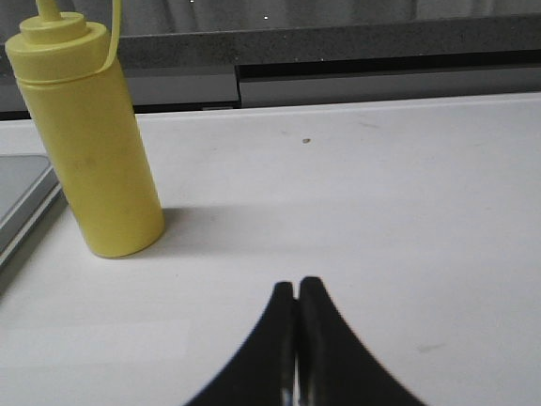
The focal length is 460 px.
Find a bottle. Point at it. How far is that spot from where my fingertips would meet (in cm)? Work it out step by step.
Where the fingertips would meet: pixel (309, 315), depth ≈ 11.7 cm
Bottle: pixel (87, 143), depth ≈ 29.6 cm
Forward = object depth − fingertip depth = 29.6 − 11.7 = 17.9 cm
Right of the fingertips ≈ -13.6 cm
Down from the fingertips ≈ -6.1 cm
Straight-line distance = √(forward² + right² + down²) = √(17.9² + (-13.6)² + (-6.1)²) = 23.3 cm
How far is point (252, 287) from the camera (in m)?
0.326
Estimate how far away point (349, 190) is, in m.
0.418
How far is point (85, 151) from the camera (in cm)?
29.9
